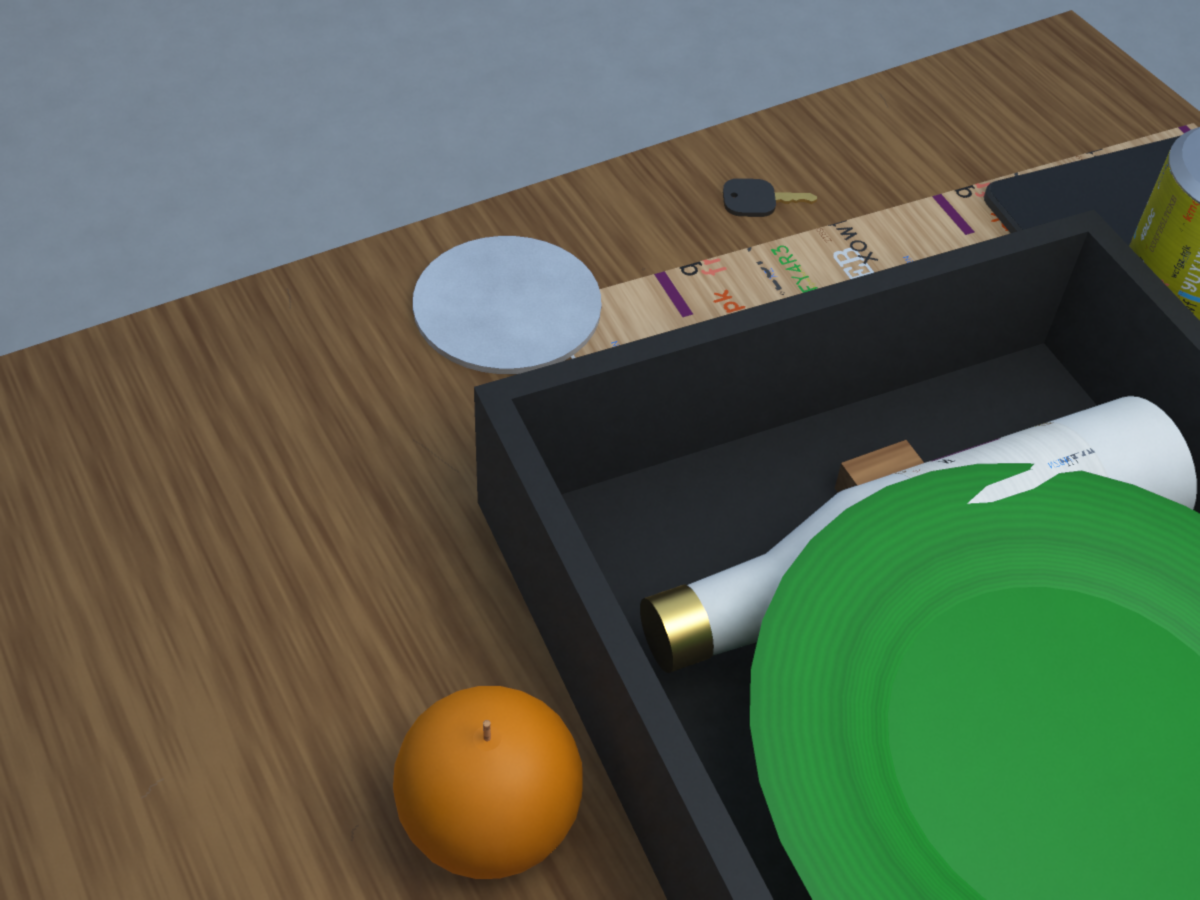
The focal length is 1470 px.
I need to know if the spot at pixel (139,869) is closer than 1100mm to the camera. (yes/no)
yes
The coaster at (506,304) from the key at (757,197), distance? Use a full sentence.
The Euclidean distance from the coaster at (506,304) to the key at (757,197) measures 156mm.
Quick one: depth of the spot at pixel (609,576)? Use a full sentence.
The distance from the camera to the spot at pixel (609,576) is 615mm.
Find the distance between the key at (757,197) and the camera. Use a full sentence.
The distance between the lens and the key at (757,197) is 776mm.
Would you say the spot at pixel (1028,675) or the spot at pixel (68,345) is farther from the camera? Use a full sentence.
Given the spot at pixel (1028,675) and the spot at pixel (68,345), the farther one from the lens is the spot at pixel (68,345).
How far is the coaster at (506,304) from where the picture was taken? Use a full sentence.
The depth of the coaster at (506,304) is 714mm.
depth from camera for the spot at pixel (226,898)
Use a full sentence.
From the viewpoint of this photo, the spot at pixel (226,898) is 524mm away.
